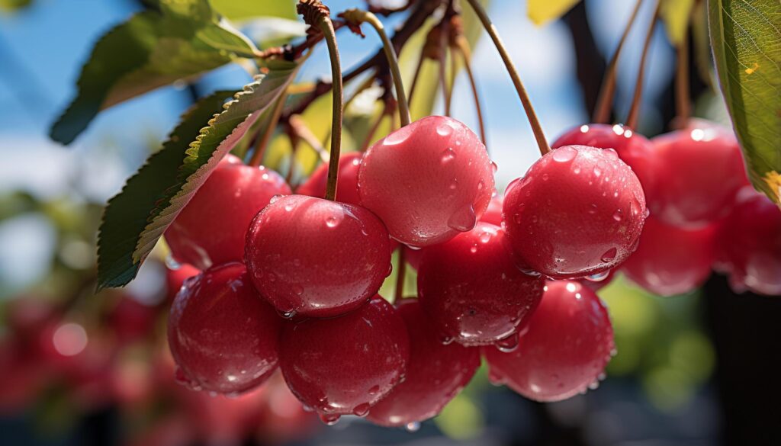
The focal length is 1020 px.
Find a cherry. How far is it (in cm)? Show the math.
Pixel: (317, 255)
Opposite edges: (247, 248), (389, 261)
Apparent size = √((389 - 247)² + (261 - 248)²) = 143 px
True size ≈ 2.3 cm
Distance from the camera = focal length · true size / apparent size = 1020 · 2.3 / 143 = 16.4 cm
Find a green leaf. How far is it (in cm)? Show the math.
Pixel: (179, 174)
Opposite edges: (98, 283), (278, 62)
Apparent size = √((278 - 98)² + (283 - 62)²) = 285 px
True size ≈ 5.0 cm
Distance from the camera = focal length · true size / apparent size = 1020 · 5.0 / 285 = 17.9 cm
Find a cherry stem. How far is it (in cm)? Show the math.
Pixel: (389, 55)
Opposite edges: (361, 9), (409, 122)
Apparent size = √((409 - 361)² + (122 - 9)²) = 123 px
True size ≈ 2.2 cm
Distance from the camera = focal length · true size / apparent size = 1020 · 2.2 / 123 = 18.2 cm
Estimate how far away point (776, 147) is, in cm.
16.8
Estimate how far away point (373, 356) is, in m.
0.171
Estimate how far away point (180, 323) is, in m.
0.180
